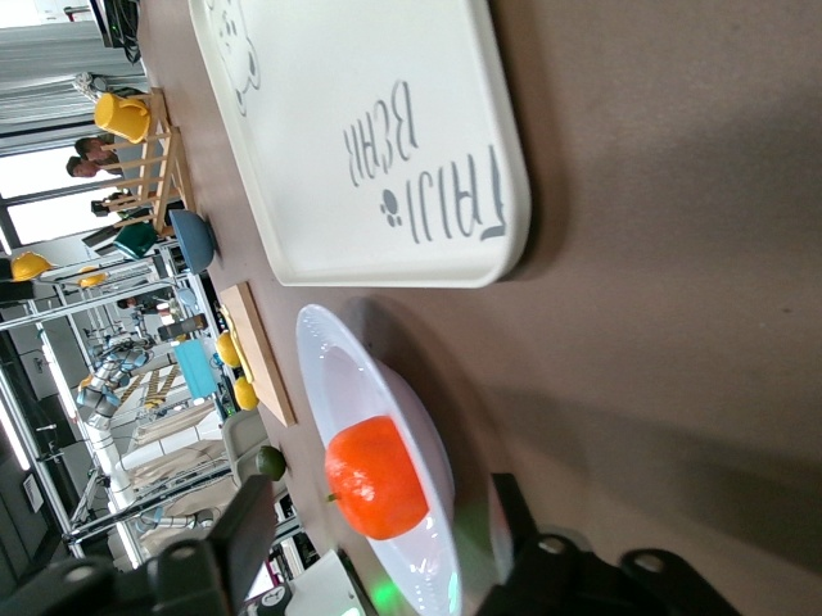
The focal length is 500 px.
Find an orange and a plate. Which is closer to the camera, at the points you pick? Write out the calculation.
Orange: at (378, 494), depth ≈ 27.2 cm
Plate: at (349, 388), depth ≈ 36.7 cm
Depths: 27.2 < 36.7
Closer: orange
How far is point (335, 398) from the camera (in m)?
0.387
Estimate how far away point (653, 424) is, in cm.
14.7
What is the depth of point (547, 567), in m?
0.102
